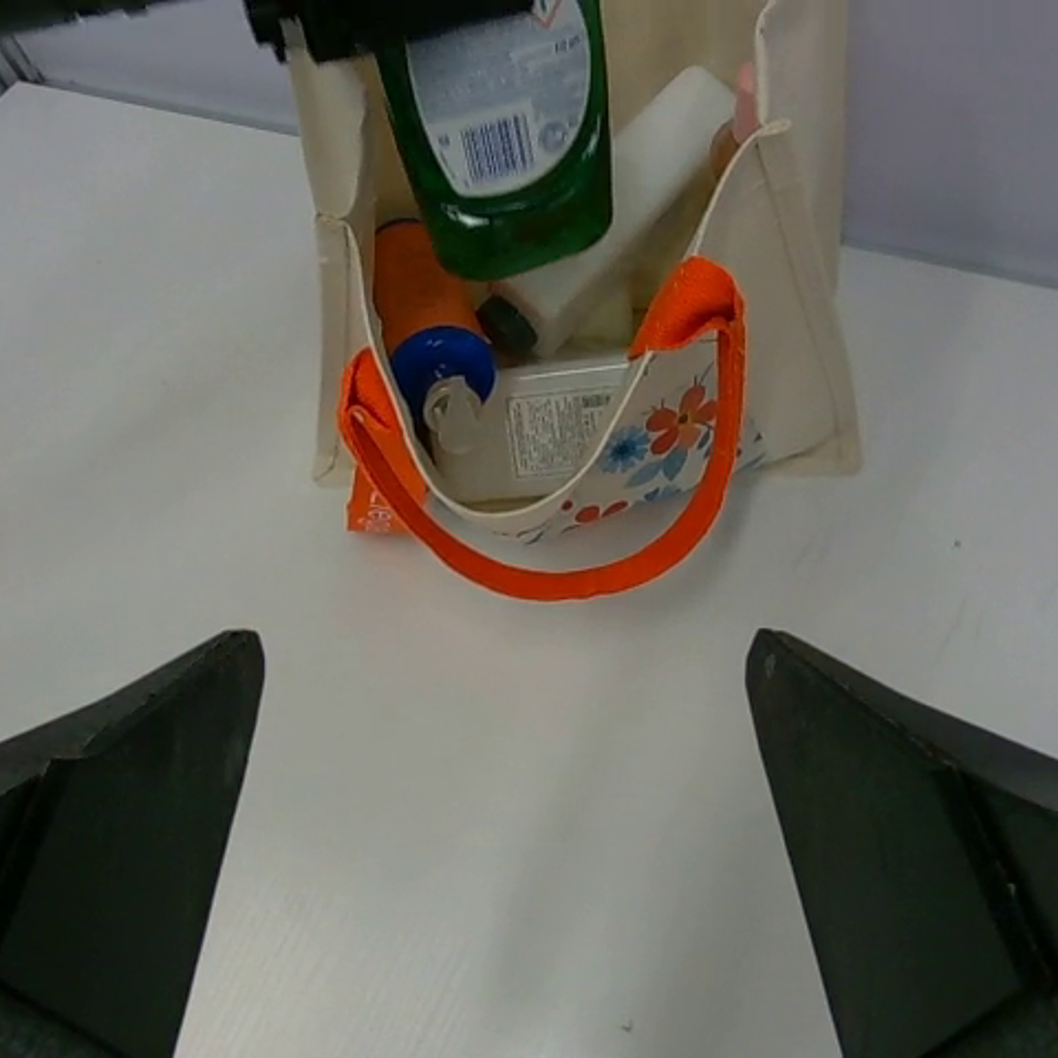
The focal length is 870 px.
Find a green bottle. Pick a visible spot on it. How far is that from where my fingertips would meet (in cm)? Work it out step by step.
Where the fingertips would meet: pixel (501, 651), depth ≈ 14.9 cm
Green bottle: pixel (499, 111), depth ≈ 32.5 cm
Forward = object depth − fingertip depth = 32.5 − 14.9 = 17.6 cm
Right of the fingertips ≈ -0.3 cm
Down from the fingertips ≈ -18.1 cm
Total distance = √(forward² + right² + down²) = √(17.6² + (-0.3)² + (-18.1)²) = 25.2 cm
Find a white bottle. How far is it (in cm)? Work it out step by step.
Position in the image: (534, 309)
Edges: (503, 349), (722, 84)
Span in the image = √((722 − 503)² + (349 − 84)²) = 344 px
True span ≈ 18.3 cm
Depth = focal length × true span / span in the image = 870 × 18.3 / 344 = 46.3 cm
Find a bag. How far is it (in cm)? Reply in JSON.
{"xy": [730, 364], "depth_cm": 33.4}
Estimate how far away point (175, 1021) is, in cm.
11.4
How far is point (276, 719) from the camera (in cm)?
49.0
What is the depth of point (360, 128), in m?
0.36
